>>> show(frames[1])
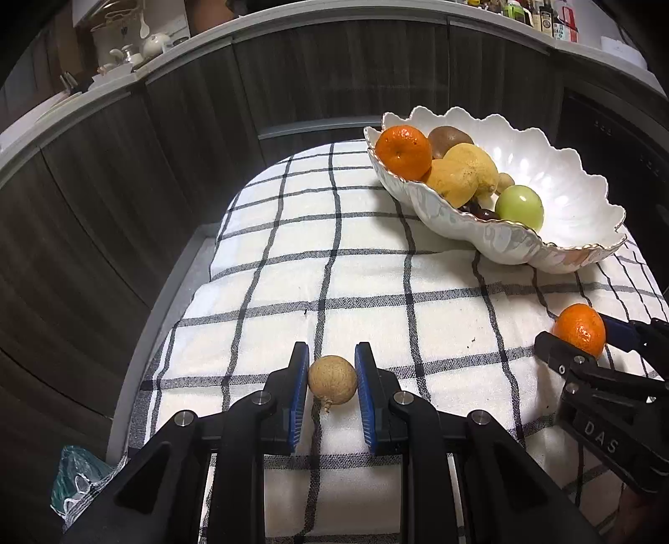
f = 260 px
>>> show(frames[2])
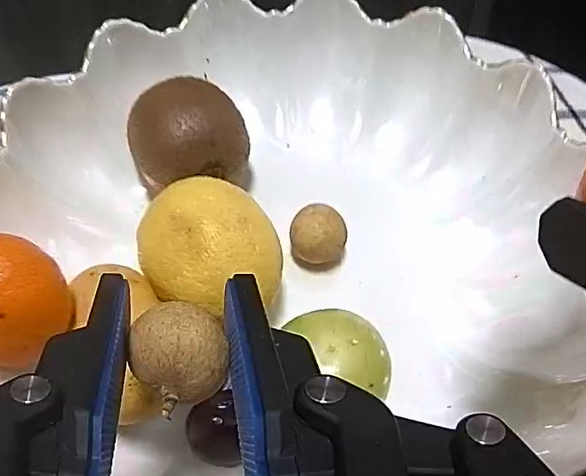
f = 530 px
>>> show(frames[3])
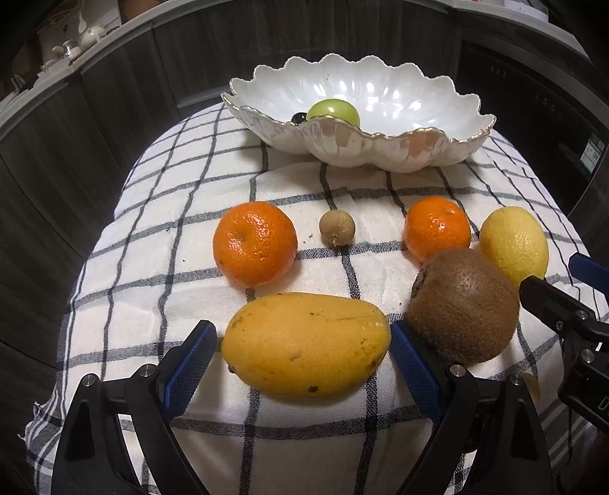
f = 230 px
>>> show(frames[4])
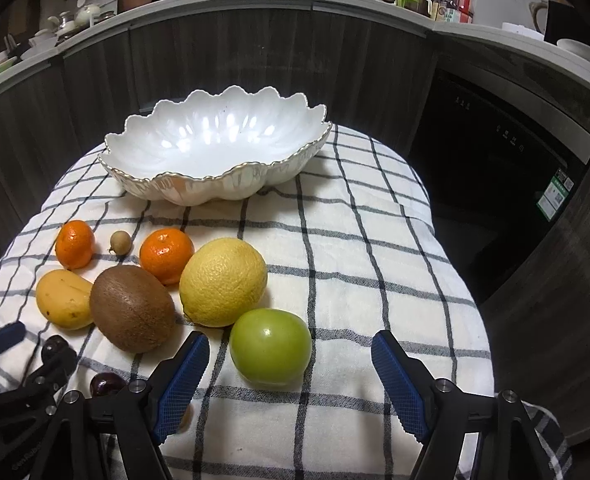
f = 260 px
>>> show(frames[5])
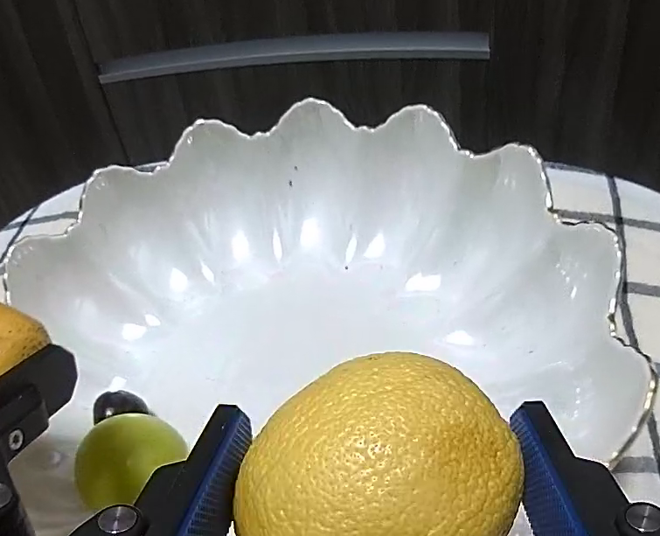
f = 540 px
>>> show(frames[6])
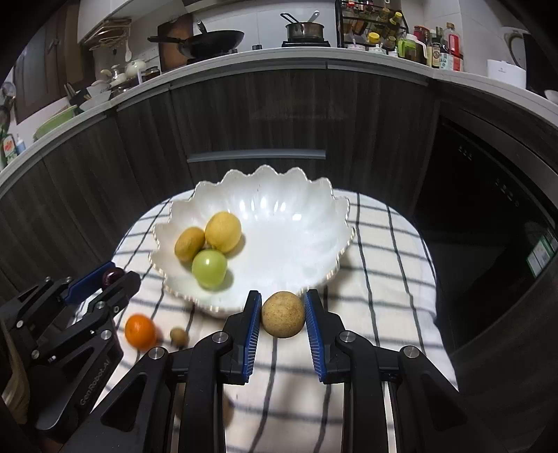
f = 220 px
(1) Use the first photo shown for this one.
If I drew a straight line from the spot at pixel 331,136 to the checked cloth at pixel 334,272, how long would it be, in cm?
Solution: 66.2cm
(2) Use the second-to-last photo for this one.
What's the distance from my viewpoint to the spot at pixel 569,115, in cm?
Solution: 67.3cm
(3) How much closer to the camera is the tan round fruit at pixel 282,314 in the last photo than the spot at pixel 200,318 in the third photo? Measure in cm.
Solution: 3.0cm
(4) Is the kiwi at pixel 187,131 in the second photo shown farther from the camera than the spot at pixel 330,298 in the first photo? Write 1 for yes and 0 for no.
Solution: 1
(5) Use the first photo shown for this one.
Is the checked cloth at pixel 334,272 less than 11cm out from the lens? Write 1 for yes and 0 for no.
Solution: 0
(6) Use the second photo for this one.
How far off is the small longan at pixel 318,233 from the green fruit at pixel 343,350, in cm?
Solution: 7.0cm
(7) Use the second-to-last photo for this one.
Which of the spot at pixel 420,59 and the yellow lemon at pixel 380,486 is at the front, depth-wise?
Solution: the yellow lemon at pixel 380,486
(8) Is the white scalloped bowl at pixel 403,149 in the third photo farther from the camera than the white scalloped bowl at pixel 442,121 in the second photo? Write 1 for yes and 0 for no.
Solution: 0
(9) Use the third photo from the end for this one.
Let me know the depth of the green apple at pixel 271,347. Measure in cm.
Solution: 12.0cm
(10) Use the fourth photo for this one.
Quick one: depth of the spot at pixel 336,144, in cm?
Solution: 38.4cm
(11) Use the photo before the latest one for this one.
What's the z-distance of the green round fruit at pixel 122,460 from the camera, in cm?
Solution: 17.6cm
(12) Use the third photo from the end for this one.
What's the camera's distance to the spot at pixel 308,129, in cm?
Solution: 31.1cm
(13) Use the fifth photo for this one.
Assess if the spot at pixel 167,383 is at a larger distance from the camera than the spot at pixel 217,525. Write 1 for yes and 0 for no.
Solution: 1
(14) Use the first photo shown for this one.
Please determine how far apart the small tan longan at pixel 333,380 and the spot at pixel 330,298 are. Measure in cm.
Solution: 8.4cm
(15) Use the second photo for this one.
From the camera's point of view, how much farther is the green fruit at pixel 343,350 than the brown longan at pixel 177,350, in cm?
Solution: 6.9cm
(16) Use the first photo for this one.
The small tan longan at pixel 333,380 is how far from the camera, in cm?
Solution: 10.2cm
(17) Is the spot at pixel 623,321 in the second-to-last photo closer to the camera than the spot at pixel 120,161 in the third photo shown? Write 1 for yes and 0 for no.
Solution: 1
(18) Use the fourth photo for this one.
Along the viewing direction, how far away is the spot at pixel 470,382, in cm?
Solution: 14.5cm
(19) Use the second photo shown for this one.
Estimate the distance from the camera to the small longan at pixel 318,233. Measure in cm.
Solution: 23.1cm
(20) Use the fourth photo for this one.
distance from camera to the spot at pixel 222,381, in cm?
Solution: 14.0cm
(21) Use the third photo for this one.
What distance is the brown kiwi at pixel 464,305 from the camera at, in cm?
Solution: 7.5cm
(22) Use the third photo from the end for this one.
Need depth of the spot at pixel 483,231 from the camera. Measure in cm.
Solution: 45.7cm
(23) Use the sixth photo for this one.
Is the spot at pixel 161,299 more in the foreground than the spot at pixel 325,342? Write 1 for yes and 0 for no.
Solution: 0
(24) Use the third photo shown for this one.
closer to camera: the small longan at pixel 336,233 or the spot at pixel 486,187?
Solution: the small longan at pixel 336,233
